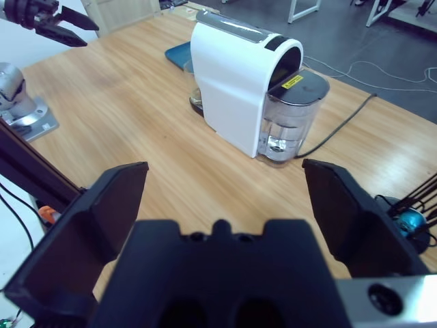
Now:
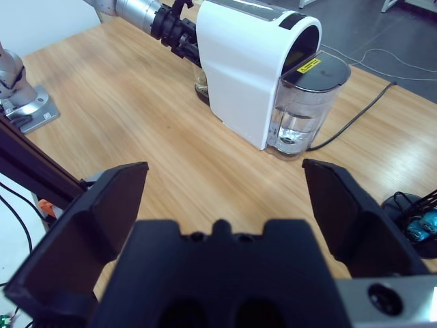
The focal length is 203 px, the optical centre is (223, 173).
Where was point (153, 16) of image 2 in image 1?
moved
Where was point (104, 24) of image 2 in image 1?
[101, 39]
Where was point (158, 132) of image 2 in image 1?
[155, 141]
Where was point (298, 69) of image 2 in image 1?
[283, 85]
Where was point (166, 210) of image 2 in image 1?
[164, 215]
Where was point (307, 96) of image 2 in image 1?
[291, 108]
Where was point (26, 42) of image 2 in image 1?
[25, 55]
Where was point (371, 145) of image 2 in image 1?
[353, 152]
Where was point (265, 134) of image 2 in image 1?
[255, 143]
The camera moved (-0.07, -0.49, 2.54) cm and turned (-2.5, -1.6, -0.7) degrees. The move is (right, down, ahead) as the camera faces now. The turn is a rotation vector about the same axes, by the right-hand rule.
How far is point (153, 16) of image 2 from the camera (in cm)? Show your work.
Match in image 1: it moved, so can't triangulate
Depth ≈ 41.3 cm
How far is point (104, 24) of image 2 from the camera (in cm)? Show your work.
Match in image 1: (101, 39)
Lens distortion: small
With the camera's turn undone = (101, 39) rotated by (2.5, 1.6, 0.7) degrees = (107, 27)
Parallax in x = 107 - 104 = 3 px, too small to triangulate
Depth ≈ 82.0 cm
